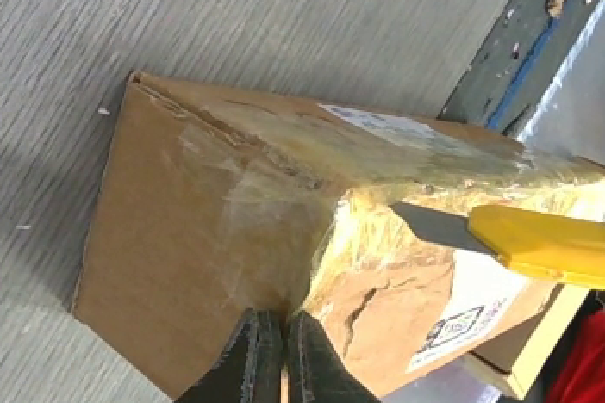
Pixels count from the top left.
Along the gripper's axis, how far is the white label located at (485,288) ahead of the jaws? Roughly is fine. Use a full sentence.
Looking down the gripper's axis, the fingertips are behind the white label located at (485,288) by 0.05 m.
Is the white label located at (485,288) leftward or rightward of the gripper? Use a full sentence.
Horizontally, the white label located at (485,288) is offset from the gripper to the right.
